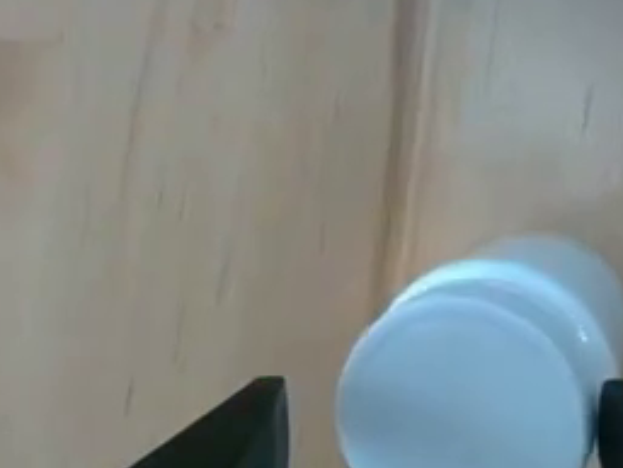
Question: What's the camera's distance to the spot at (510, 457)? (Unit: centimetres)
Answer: 10 centimetres

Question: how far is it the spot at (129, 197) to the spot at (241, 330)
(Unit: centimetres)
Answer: 4 centimetres

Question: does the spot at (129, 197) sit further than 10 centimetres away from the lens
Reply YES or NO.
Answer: YES

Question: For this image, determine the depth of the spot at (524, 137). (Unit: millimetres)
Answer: 181 millimetres

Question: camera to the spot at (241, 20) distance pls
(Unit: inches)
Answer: 7 inches

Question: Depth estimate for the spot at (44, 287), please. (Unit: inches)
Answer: 8 inches

